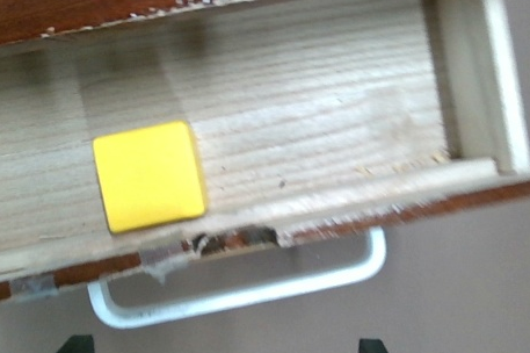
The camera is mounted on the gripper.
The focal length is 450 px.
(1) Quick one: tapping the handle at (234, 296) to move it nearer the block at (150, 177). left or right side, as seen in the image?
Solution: Right.
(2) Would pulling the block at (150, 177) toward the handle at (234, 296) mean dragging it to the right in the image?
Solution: Yes.
